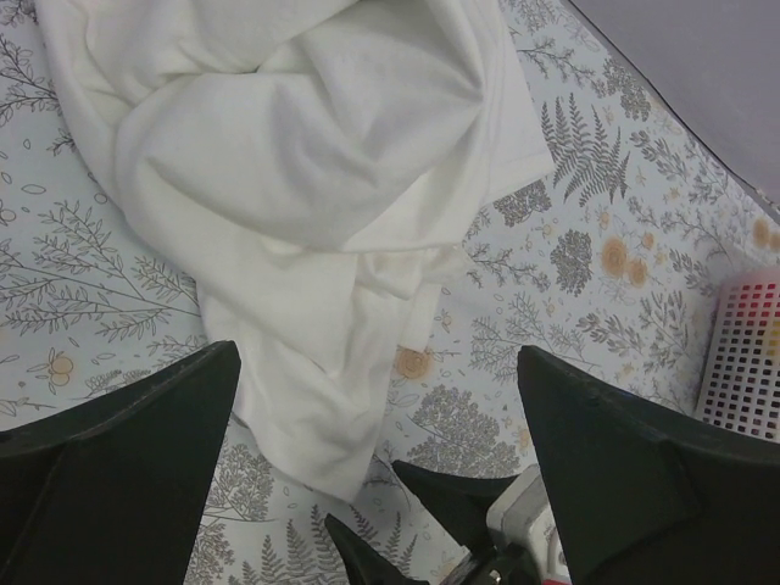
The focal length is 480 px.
What's the distance between the gripper's fingertips and the cloth near (x=369, y=121) in mm? Tell me briefly. -> 149 millimeters away.
